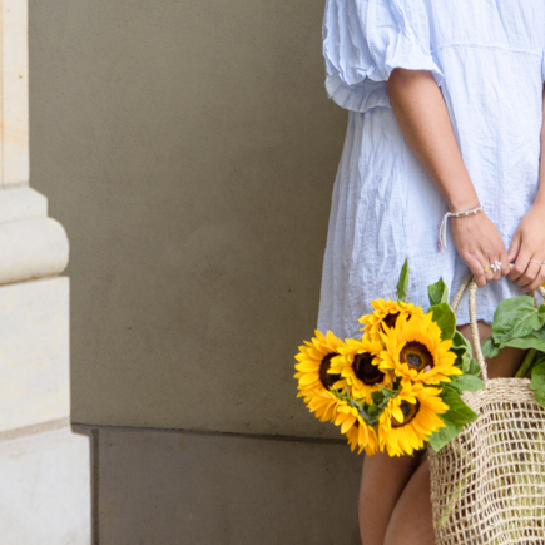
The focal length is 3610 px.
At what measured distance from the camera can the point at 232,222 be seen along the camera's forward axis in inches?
368

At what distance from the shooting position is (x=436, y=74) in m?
7.06

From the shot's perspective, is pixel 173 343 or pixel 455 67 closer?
pixel 455 67

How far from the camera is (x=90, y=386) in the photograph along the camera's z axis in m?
9.73

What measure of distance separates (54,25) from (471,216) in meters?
2.84

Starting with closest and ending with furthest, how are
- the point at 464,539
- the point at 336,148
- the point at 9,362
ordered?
the point at 9,362 < the point at 464,539 < the point at 336,148

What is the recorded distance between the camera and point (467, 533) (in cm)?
680

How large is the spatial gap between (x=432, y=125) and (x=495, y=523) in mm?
771

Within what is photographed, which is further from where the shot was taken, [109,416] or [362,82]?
[109,416]

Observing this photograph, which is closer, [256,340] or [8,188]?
[8,188]

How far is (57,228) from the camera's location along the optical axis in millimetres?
5860

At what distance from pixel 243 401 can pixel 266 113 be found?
2.51ft

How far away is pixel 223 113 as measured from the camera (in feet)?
30.5

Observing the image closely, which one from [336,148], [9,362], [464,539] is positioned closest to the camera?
[9,362]

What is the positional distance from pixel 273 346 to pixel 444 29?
2.37 m

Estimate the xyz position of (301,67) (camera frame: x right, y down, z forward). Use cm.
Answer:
(7, -52, 911)

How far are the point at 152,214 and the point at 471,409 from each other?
2937mm

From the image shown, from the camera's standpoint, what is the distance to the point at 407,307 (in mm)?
6575

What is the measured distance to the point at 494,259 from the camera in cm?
705

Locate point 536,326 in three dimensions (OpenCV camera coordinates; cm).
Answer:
(51, 10, 697)

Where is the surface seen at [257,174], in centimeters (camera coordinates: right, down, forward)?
(-4, -25, 926)

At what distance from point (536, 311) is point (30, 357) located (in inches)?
60.5

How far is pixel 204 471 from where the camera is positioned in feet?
31.0
